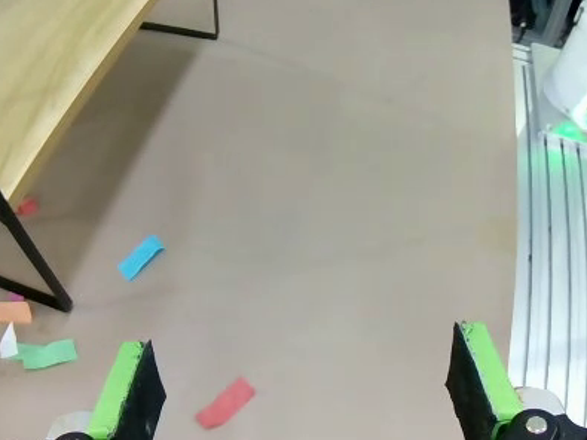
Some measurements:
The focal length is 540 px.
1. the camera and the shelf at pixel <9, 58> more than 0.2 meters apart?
Yes
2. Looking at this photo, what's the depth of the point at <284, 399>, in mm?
429 millimeters.
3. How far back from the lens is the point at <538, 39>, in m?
Depth: 1.937 meters.
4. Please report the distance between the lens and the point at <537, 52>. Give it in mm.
I'd say 904 millimeters.
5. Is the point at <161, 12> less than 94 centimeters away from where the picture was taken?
Yes
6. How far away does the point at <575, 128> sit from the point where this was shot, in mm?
803 millimeters, roughly.
